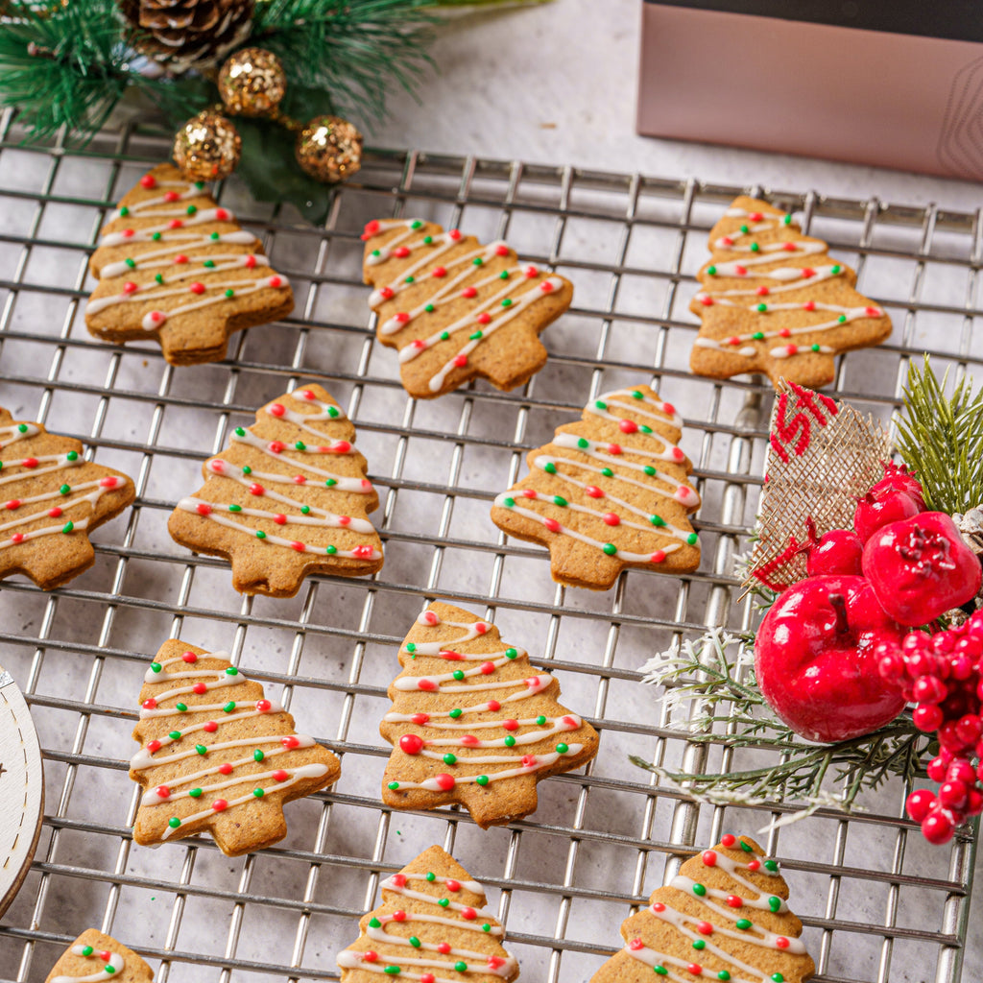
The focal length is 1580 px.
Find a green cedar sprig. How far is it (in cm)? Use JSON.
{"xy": [758, 730], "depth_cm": 50.6}
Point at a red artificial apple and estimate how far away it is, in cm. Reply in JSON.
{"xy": [827, 659], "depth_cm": 44.5}
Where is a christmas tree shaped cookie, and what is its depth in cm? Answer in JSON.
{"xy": [474, 723], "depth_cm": 51.5}
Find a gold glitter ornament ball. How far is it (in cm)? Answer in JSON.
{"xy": [207, 148], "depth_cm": 55.8}
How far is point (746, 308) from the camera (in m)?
0.558
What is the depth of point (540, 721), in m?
0.512
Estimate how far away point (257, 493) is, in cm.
54.0
